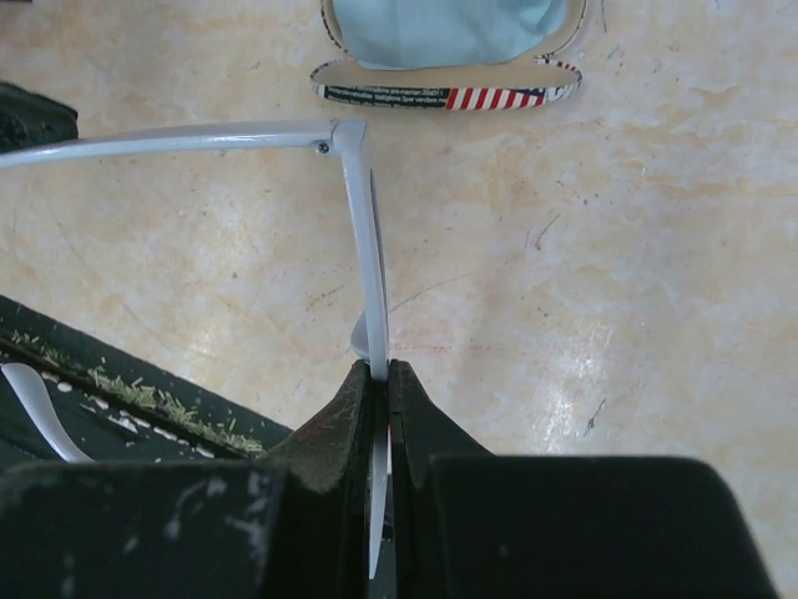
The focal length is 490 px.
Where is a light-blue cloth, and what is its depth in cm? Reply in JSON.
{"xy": [389, 34], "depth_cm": 30.1}
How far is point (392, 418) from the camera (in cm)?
10.1
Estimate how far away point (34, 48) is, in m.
0.37
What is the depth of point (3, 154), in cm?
13.5
